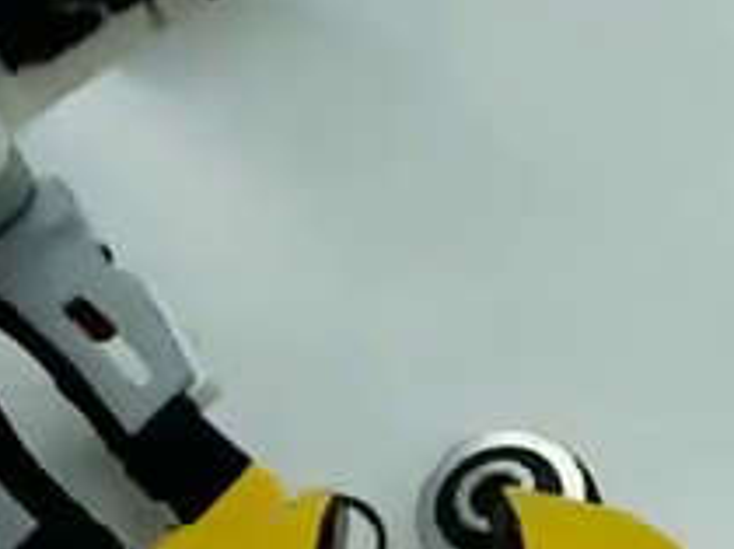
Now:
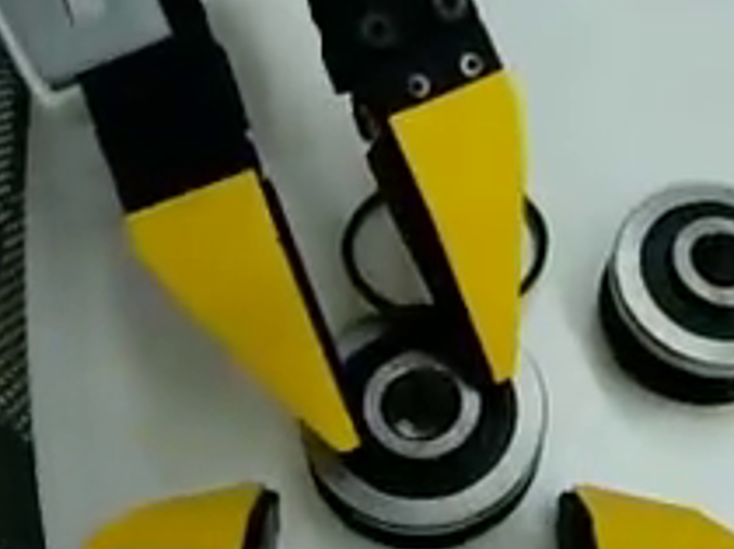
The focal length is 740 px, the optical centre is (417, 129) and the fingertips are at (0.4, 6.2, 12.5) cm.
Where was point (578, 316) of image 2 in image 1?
out of view
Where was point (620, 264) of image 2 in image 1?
[419, 530]
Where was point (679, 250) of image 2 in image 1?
[460, 505]
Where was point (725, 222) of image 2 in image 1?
[487, 465]
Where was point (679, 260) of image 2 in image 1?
[462, 512]
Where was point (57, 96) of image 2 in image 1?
out of view
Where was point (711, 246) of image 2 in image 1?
[483, 489]
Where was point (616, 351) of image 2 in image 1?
out of view
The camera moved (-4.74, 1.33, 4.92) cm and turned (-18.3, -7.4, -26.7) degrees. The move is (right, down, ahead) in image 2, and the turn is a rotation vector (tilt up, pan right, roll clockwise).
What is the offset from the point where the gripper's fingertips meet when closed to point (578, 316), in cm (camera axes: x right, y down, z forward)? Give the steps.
Same point in image 1: out of view, so can't triangulate
Estimated depth ≈ 14.7 cm
Right of the camera ≈ 3.3 cm
Down from the camera ≈ 3.9 cm
From the fingertips = (right, down, depth) - fingertips = (3.3, 3.9, 14.7) - (0.4, 6.2, 12.5) = (2.9, -2.3, 2.2) cm
Would the fingertips close on that exact spot? no
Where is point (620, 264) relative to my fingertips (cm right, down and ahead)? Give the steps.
Same point in image 1: (419, 530)
Lens distortion: too large to triangulate
Estimated depth ≈ 13.5 cm
Right of the camera = (x - centre x) * depth / focal length = (620 - 417) * 13.5 / 740 = 3.7 cm
Down from the camera = (y - centre y) * depth / focal length = (264 - 129) * 13.5 / 740 = 2.5 cm
From the fingertips = (right, down, depth) - fingertips = (3.7, 2.5, 13.5) - (0.4, 6.2, 12.5) = (3.3, -3.7, 1.0) cm
Would the fingertips close on that exact spot? no
